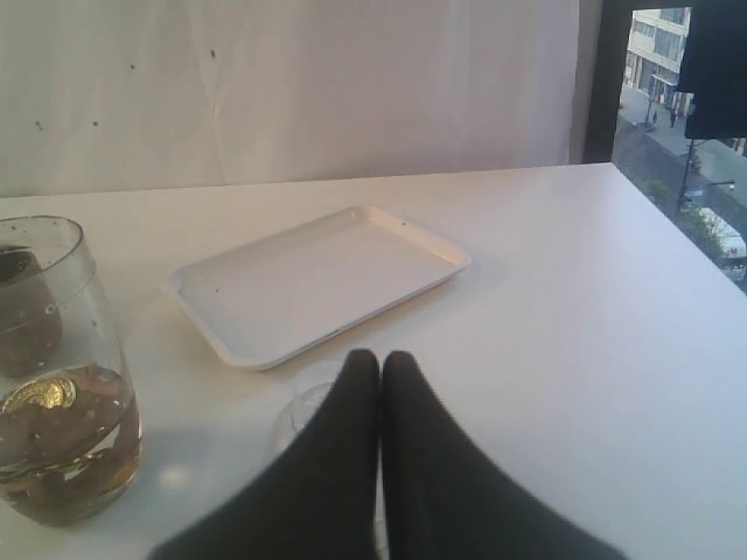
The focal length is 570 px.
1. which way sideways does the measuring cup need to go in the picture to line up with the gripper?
right
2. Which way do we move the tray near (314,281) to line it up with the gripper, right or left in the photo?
right
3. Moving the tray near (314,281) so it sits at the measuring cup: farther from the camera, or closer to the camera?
closer
